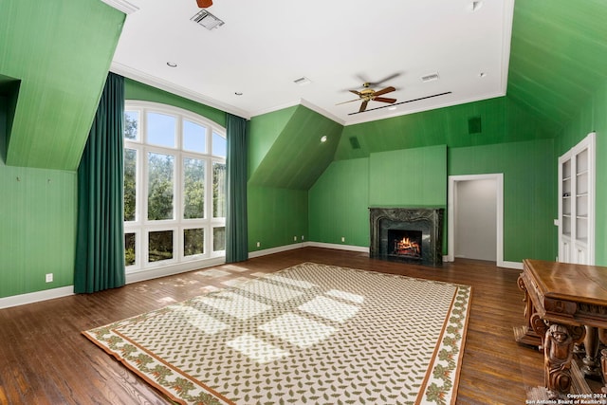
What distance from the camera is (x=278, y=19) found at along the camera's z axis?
119 inches

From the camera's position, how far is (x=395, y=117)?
6.44 meters

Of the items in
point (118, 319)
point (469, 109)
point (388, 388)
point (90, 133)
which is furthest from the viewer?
point (469, 109)

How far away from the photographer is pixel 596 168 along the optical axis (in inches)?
124

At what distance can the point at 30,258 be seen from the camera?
12.3 feet

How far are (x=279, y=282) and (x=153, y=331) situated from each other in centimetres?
222

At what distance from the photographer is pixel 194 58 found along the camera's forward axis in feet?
12.9

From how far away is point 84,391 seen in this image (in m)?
2.01

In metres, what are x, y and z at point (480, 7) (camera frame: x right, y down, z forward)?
(1.84, -2.04, 2.83)

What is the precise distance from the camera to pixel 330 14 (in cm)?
296

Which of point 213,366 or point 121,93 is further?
point 121,93

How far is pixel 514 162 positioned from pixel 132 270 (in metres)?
7.99

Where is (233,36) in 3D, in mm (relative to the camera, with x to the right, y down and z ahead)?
(-863, -2054, 3355)

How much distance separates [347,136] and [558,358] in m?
6.46

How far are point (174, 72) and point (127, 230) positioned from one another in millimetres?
2786

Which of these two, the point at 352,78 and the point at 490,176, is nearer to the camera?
the point at 352,78

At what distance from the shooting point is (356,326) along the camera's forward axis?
307 cm

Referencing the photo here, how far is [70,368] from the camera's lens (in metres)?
2.29

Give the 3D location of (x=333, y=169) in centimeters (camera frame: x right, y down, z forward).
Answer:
(94, -104, 853)

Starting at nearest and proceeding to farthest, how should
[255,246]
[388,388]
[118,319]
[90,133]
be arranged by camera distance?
[388,388]
[118,319]
[90,133]
[255,246]

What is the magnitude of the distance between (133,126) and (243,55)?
251 centimetres

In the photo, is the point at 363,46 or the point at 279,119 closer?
the point at 363,46

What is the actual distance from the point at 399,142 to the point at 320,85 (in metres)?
3.16
